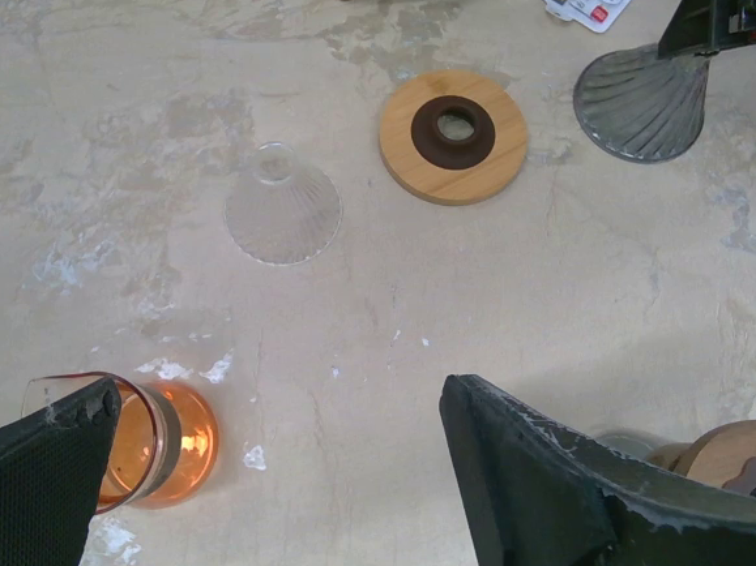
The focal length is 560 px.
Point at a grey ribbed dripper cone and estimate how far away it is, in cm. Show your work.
Location: (636, 91)
Edge pixels: (573, 96), (703, 109)
Apparent size = sqrt((703 - 573)^2 + (109 - 96)^2) = 131 px
Actual size: about 10.5 cm
Distance = focal length * actual size / apparent size = 560 * 10.5 / 131 = 44.9 cm
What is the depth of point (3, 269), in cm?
44.3
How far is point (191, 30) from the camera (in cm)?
50.0
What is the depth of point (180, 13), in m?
0.505
